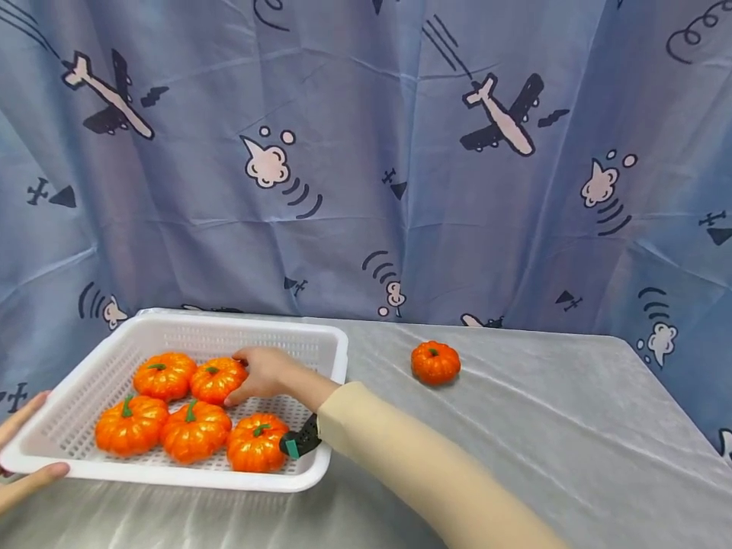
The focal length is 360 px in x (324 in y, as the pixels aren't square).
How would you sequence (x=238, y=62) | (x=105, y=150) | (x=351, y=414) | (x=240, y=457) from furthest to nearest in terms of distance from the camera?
1. (x=105, y=150)
2. (x=238, y=62)
3. (x=240, y=457)
4. (x=351, y=414)

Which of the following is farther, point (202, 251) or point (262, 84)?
point (202, 251)

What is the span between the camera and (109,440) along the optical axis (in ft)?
1.525

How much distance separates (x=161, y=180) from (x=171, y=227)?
91 mm

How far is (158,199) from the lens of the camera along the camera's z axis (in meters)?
0.641

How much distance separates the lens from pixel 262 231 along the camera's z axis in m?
0.668

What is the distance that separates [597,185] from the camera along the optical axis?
61.6 cm

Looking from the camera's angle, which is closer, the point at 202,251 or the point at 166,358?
the point at 166,358

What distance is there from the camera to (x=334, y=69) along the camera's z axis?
0.537 metres

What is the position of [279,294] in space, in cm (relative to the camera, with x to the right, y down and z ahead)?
(-17.2, 4.5, 73.1)

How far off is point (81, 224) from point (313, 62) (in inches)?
17.35

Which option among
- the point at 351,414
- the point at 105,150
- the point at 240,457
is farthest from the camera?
the point at 105,150

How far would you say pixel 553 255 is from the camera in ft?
2.193

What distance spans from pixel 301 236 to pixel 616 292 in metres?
0.642

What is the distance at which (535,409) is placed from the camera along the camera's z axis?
1.917 ft

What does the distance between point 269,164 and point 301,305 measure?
0.307m

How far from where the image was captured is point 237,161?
60.5 centimetres

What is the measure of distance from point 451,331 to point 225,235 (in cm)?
48.5

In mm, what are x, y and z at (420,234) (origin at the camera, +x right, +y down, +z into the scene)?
(98, -80, 657)

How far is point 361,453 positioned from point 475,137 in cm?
52.4

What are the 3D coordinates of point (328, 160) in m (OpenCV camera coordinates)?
(-0.062, -0.212, 0.615)

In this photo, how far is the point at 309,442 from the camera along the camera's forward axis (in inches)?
15.99

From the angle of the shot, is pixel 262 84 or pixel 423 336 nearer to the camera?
pixel 262 84
